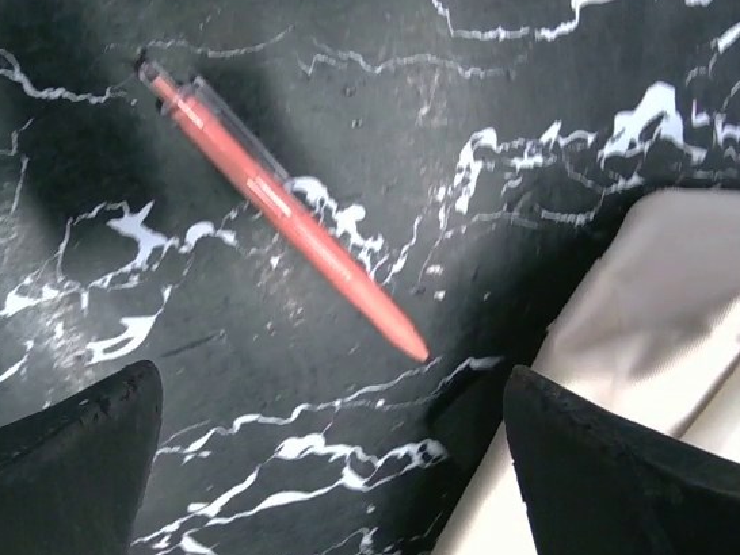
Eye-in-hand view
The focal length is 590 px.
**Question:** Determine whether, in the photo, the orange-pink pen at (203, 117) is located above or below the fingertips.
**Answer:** Above.

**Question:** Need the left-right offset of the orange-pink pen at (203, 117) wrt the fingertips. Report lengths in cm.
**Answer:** 3.7 left

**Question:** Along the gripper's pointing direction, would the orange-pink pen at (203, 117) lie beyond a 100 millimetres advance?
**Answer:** No.

